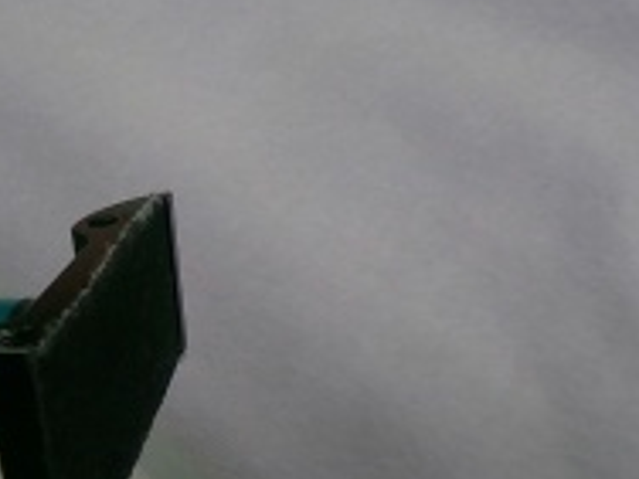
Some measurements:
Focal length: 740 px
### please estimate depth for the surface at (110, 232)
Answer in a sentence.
The surface at (110, 232) is at a depth of 94 millimeters.

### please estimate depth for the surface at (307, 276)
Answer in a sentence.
The surface at (307, 276) is at a depth of 179 millimeters.

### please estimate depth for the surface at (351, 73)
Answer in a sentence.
The surface at (351, 73) is at a depth of 224 millimeters.

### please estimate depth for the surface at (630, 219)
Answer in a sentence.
The surface at (630, 219) is at a depth of 178 millimeters.

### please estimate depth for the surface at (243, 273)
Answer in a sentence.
The surface at (243, 273) is at a depth of 182 millimeters.

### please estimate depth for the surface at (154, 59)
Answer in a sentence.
The surface at (154, 59) is at a depth of 240 millimeters.

